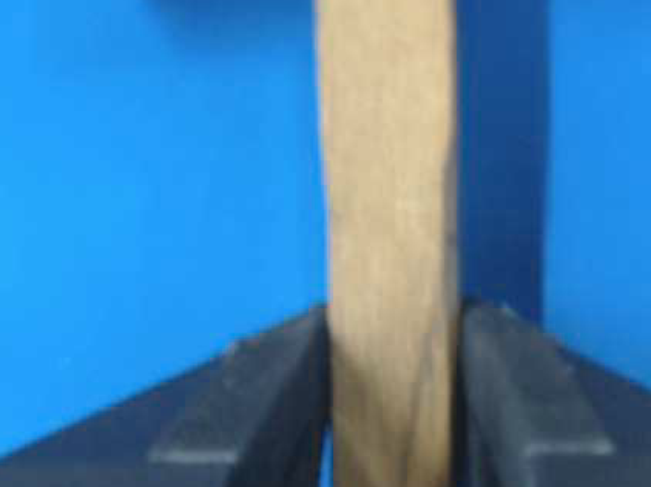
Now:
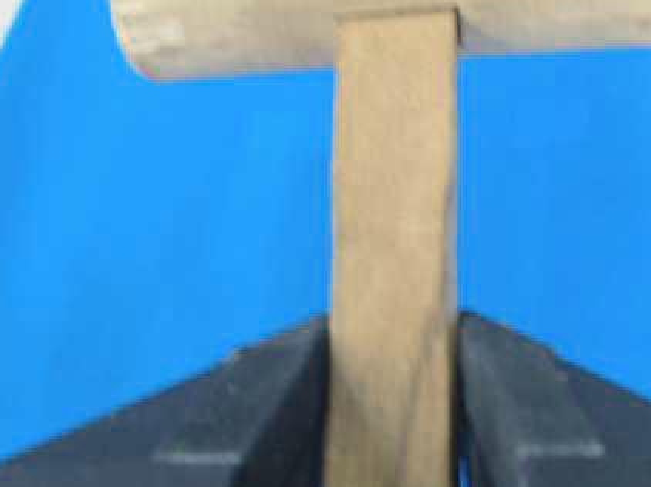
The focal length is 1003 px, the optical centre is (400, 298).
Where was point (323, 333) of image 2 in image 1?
on the gripper
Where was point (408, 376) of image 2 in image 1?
moved
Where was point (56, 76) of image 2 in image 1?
out of view
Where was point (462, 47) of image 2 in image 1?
moved
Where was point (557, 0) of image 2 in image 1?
out of view
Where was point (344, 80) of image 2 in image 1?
moved
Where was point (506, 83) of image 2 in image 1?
out of view
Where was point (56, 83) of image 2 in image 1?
out of view
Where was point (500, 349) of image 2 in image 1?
on the gripper
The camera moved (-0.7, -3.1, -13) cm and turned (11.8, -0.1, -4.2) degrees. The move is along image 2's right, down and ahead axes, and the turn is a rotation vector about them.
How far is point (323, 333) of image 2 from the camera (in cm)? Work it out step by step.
In image 1: it moves with the camera, so can't triangulate
Depth: about 12.7 cm
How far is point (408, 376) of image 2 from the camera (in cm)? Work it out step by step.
In image 1: it moved, so can't triangulate
Depth: about 12.9 cm
